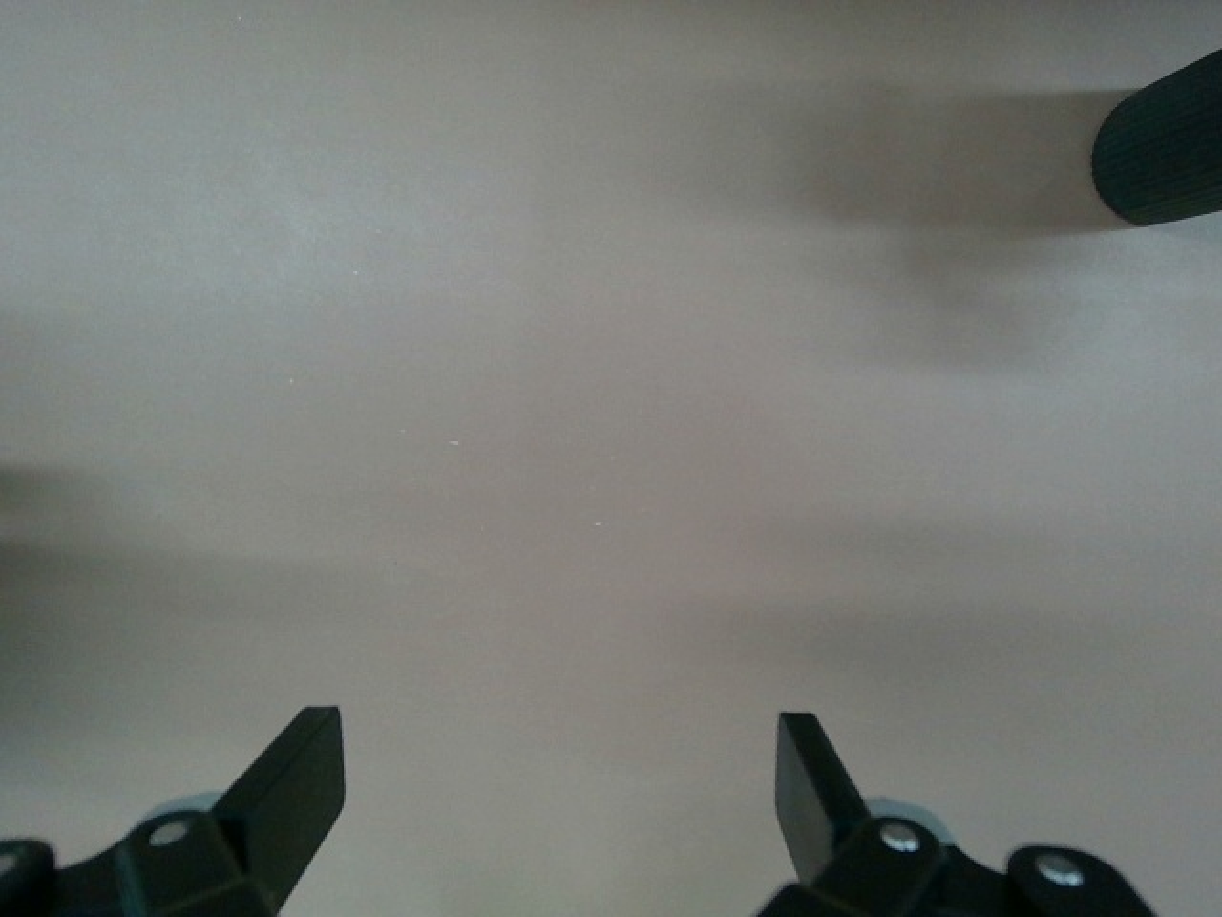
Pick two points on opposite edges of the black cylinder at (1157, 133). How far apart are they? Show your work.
True size ≈ 9.1 cm
Edges: (1157, 83), (1157, 222)
Size in the image = 222 - 83 = 139 px
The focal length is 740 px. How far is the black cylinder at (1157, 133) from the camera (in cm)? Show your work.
Depth = focal length * true size / size in the image = 740 * 9.1 / 139 = 48.4 cm
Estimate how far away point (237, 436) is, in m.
0.568
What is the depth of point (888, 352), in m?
0.557
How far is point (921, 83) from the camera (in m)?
0.526
